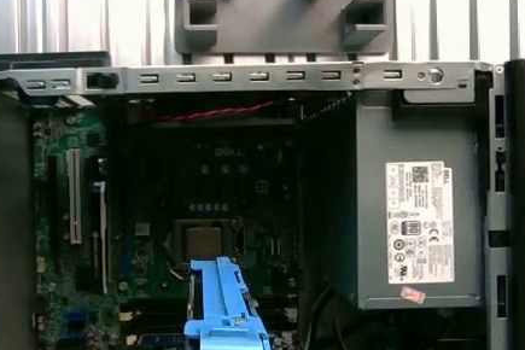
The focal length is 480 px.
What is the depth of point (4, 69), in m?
0.302
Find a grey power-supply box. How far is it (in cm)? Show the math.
Pixel: (413, 202)
Edges: (404, 307), (411, 116)
Size in the image = sqrt((411 - 404)**2 + (307 - 116)**2) = 191 px
Real size ~ 12.1 cm
Depth = focal length * real size / size in the image = 480 * 12.1 / 191 = 30.4 cm
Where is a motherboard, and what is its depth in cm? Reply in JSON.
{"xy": [196, 238], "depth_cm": 43.7}
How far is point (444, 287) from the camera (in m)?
0.302
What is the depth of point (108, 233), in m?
0.372
